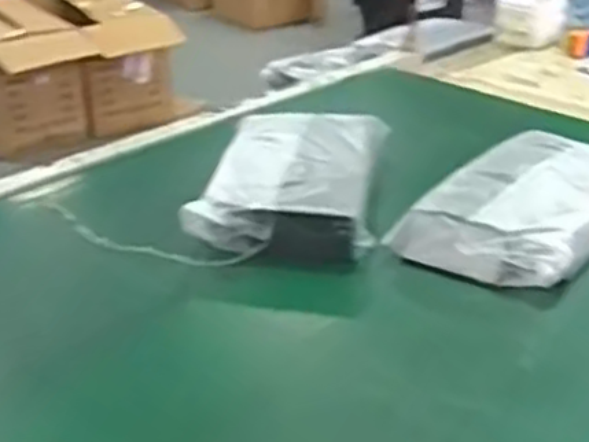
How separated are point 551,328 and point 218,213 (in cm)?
46.0

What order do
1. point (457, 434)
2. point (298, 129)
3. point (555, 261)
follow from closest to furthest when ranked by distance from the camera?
point (457, 434), point (555, 261), point (298, 129)

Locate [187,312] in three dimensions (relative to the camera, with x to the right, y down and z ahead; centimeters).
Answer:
(-12.8, 11.3, 113.0)

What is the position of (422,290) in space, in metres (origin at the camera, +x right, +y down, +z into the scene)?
(0.168, 0.090, 1.169)

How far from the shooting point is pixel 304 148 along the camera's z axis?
4.491 ft

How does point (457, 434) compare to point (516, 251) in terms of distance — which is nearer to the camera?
point (457, 434)

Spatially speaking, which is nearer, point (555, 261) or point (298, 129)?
point (555, 261)

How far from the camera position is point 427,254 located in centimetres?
119.1

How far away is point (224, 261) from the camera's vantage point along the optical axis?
1.233 metres

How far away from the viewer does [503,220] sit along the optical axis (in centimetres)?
120.9

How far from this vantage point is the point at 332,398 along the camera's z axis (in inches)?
39.09

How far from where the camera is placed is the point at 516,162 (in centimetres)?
133.4

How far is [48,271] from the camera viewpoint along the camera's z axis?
1.183 metres

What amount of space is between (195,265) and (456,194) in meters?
0.370

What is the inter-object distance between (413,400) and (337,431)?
10.0 centimetres

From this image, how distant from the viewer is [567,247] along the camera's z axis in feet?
3.788

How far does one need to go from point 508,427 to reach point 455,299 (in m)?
0.240

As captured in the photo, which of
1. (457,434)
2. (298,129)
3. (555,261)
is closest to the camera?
(457,434)

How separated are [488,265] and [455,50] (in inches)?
51.24

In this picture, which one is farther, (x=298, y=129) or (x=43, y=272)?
(x=298, y=129)

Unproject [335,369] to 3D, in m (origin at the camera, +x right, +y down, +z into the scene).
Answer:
(0.049, 0.173, 1.043)

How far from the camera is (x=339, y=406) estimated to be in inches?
38.63

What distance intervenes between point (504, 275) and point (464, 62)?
1.256m
